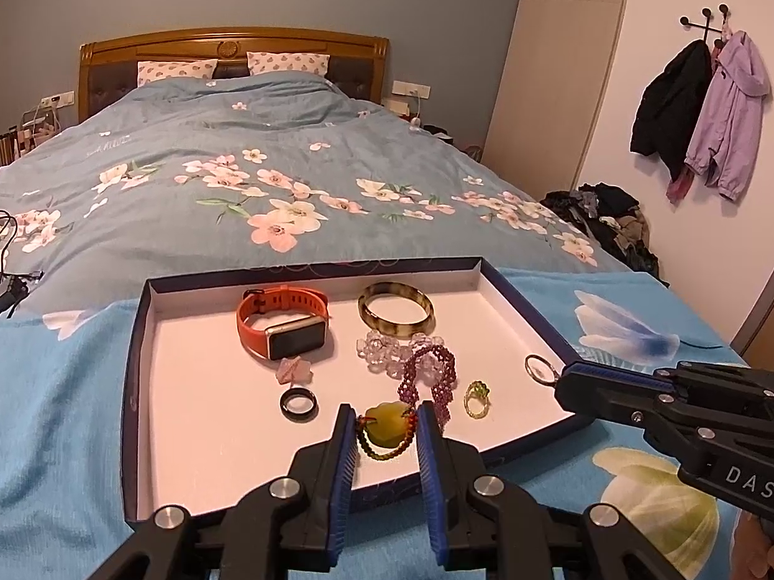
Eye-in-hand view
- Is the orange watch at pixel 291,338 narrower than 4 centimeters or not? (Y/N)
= N
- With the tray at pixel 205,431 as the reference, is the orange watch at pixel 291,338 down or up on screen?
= up
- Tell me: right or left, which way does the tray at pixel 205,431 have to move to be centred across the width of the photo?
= right
